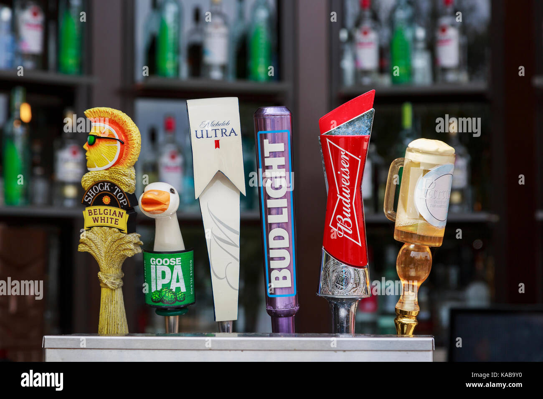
the oval tap badge at <109, 207> width: 7 centimeters.
the clear glass bottle at <68, 165> width across: 8 centimeters.
true width of the sun face figurine at <110, 208>: 8 centimeters.
depth to the bottle with red label at <171, 157>: 217 centimeters.
